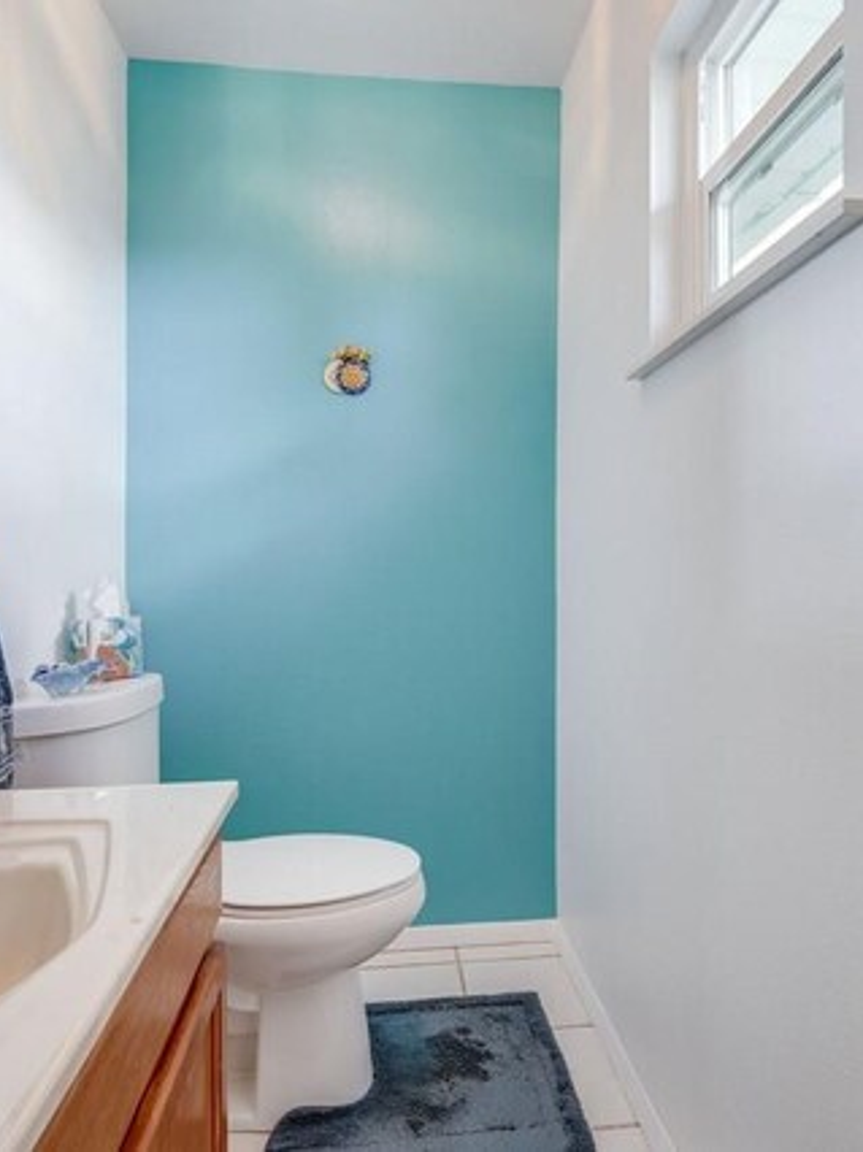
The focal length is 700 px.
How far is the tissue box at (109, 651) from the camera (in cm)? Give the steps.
Endpoints: (68, 647), (143, 647)
Actual size ~ 17.3 cm
Apparent size = 143 - 68 = 75 px
Depth = focal length * actual size / apparent size = 700 * 17.3 / 75 = 161.5 cm
